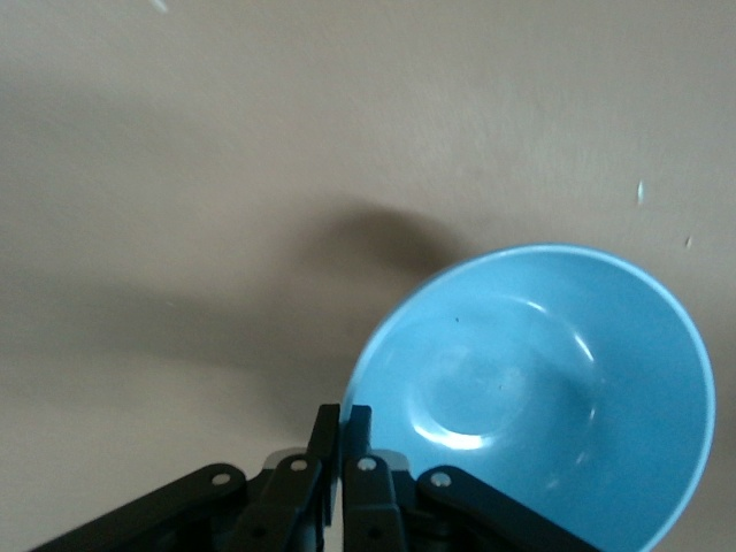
* **nearer of the spot at pixel [618, 185] and the blue bowl located at [539, 392]:** the blue bowl located at [539, 392]
* **measured depth of the spot at pixel [527, 491]:** 18.5 cm
* **the spot at pixel [464, 196] depth estimate:** 22.0 cm
